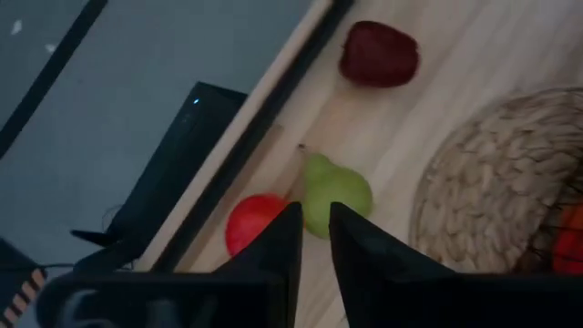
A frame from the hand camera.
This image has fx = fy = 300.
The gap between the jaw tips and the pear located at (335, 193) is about seven inches.
